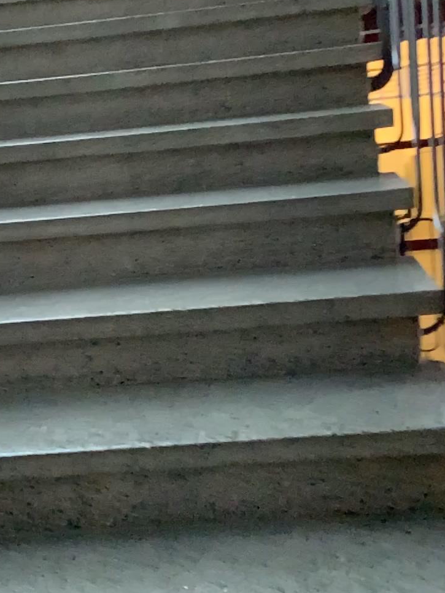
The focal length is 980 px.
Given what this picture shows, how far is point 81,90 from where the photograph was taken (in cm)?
278

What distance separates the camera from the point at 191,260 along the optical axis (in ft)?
7.14

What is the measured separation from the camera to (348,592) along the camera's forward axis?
142 centimetres

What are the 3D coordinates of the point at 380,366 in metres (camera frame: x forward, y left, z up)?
(1.90, -0.30, -0.13)

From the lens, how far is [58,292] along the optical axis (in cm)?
214

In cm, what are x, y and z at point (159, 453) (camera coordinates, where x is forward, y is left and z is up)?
(161, 10, -26)

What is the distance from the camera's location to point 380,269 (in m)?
2.03

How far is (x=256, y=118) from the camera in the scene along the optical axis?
2390mm

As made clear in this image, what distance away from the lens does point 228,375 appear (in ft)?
6.24

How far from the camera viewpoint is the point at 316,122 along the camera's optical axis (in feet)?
7.74

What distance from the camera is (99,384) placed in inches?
75.2
